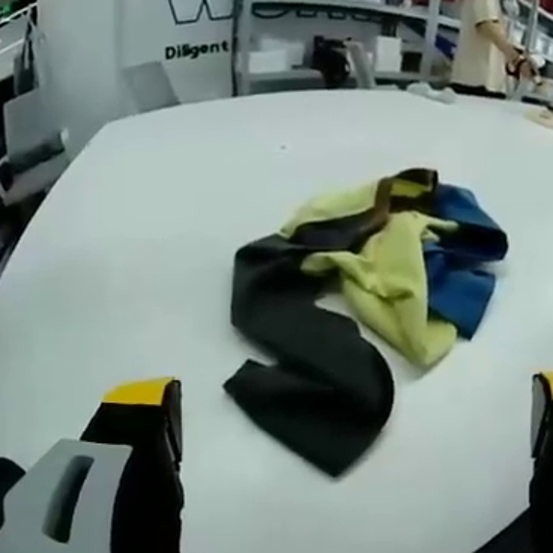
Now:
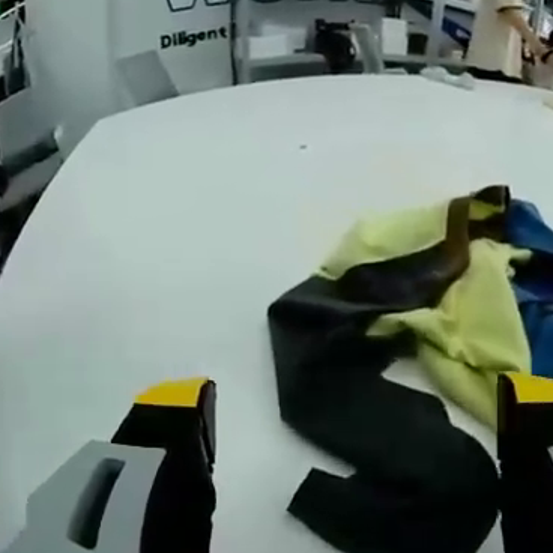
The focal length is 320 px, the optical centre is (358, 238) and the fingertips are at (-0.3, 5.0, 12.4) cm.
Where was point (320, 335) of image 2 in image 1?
[265, 264]
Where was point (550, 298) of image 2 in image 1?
[465, 256]
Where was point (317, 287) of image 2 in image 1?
[273, 239]
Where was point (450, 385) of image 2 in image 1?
[363, 311]
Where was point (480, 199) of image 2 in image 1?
[406, 178]
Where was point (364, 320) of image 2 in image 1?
[299, 256]
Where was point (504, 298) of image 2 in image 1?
[412, 248]
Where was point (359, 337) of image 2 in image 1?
[296, 270]
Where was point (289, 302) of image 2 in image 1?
[249, 247]
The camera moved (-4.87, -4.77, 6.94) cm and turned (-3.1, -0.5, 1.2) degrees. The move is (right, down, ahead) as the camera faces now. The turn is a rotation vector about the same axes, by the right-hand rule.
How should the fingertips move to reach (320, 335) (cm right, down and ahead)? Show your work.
Match in image 1: (265, 264)
Lens distortion: small
Corrected for the turn = (265, 264) rotated by (3.1, 0.5, -1.2) degrees = (269, 248)
Disparity in y = 248 − 335 = -87 px
Pixels from centre = 248 − 238 = 10 px
Depth = (focal length × move down − pixels from centre × move ahead) / disparity = (320 × (-4.77) − 10 × 6.94) / (-87) = (-1526.4 − 69.4) / (-87) = -1595.8 / (-87) = 18.3 cm
Right of the camera ≈ -2.3 cm
Down from the camera ≈ 5.8 cm
From the fingertips = (right, down, depth) − fingertips = (-2.3, 5.8, 18.3) − (-0.3, 5.0, 12.4) = (-2.0, 0.8, 5.9) cm
Between the fingers? no
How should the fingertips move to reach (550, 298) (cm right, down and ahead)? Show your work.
Match in image 1: (465, 256)
Lens distortion: too large to triangulate
Depth by eye ≈ 22.6 cm
Right of the camera ≈ 15.8 cm
Down from the camera ≈ 4.9 cm
From the fingertips = (right, down, depth) − fingertips = (15.8, 4.9, 22.6) − (-0.3, 5.0, 12.4) = (16.1, -0.1, 10.2) cm
Between the fingers? no
